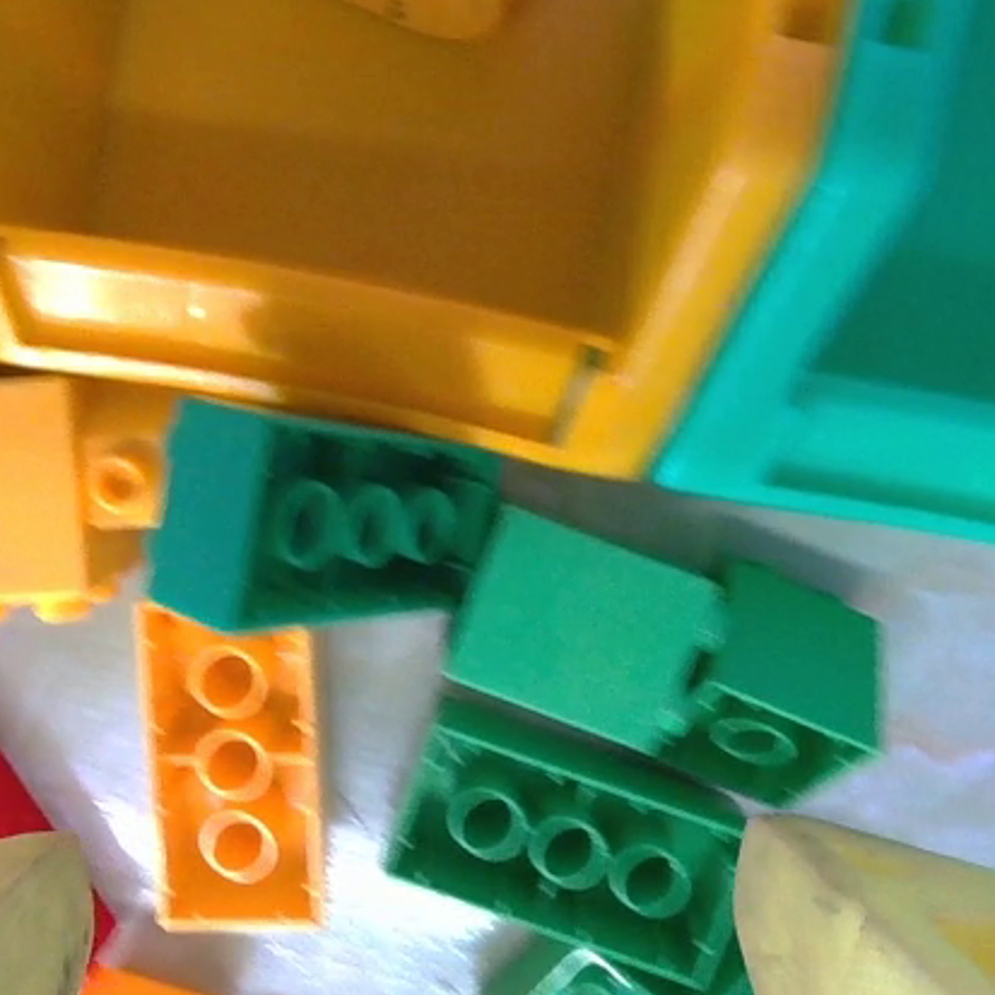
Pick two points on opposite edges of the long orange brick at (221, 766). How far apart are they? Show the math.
True size: about 3.3 cm
Endpoints: (150, 770), (320, 762)
Size in the image = sqrt((320 - 150)^2 + (770 - 762)^2) = 170 px
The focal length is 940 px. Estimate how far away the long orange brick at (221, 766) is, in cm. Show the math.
Distance from the camera = focal length * true size / size in the image = 940 * 3.3 / 170 = 18.2 cm
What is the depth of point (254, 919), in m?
0.178
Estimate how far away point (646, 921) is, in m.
0.178
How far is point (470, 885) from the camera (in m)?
0.177
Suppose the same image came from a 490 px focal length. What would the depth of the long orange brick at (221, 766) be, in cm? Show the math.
Distance from the camera = focal length * true size / size in the image = 490 * 3.3 / 170 = 9.5 cm
